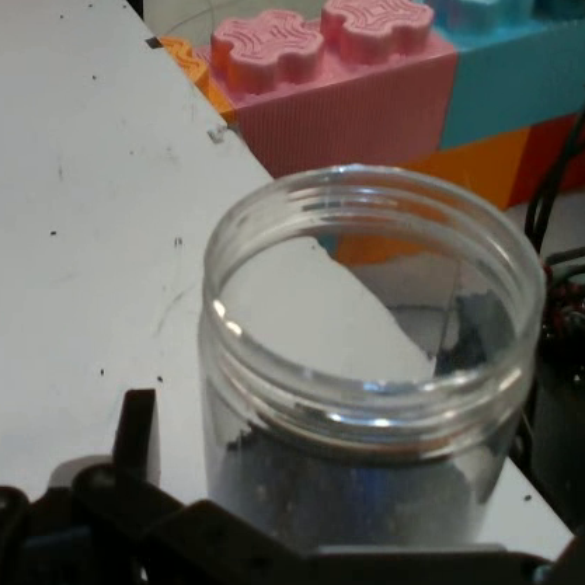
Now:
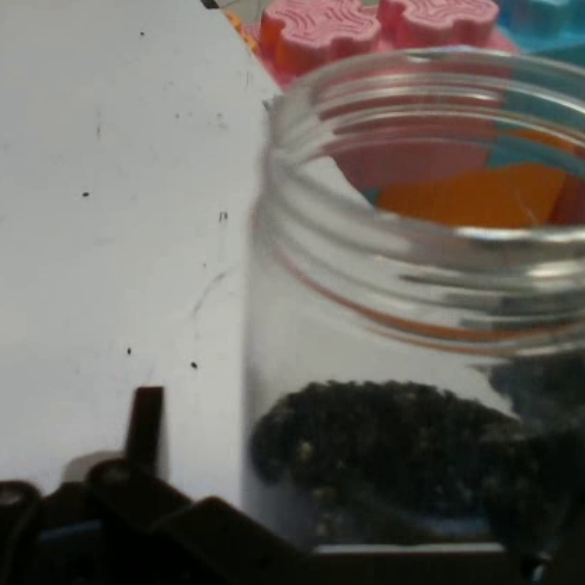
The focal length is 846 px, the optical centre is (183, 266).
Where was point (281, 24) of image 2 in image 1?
[229, 45]
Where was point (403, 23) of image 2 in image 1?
[344, 34]
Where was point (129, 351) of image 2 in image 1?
[102, 372]
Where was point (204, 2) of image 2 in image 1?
[149, 42]
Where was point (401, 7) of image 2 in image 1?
[342, 19]
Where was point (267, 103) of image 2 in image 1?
[211, 133]
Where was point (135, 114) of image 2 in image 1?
[92, 154]
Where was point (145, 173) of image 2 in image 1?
[105, 208]
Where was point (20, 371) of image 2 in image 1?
[6, 398]
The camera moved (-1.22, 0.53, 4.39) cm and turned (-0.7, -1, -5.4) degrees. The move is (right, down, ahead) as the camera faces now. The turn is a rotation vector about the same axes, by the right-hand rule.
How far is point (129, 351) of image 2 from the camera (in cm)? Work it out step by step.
Match in image 1: (102, 372)
Lens distortion: small
With the camera's turn undone = (102, 372) rotated by (0.7, 1, 5.4) degrees = (108, 354)
Parallax in x = 108 - 129 = -21 px
Pixels from centre = 108 - 183 = -75 px
Depth = (focal length · move right - pixels from centre · move ahead) / parallax = (846 · (-1.22) - (-75) · 4.39) / (-21) = (-1032.12 - (-329.25)) / (-21) = -702.87 / (-21) = 33.5 cm
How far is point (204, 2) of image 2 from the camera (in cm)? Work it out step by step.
Match in image 1: (149, 42)
Lens distortion: small
With the camera's turn undone = (149, 42) rotated by (0.7, 1, 5.4) degrees = (185, 29)
Parallax in y = 29 - 2 = 27 px
Pixels from centre = 29 - 266 = -237 px
Depth = (focal length · move down - pixels from centre · move ahead) / parallax = (846 · 0.53 - (-237) · 4.39) / 27 = (448.38 - (-1040.43)) / 27 = 1488.81 / 27 = 55.1 cm
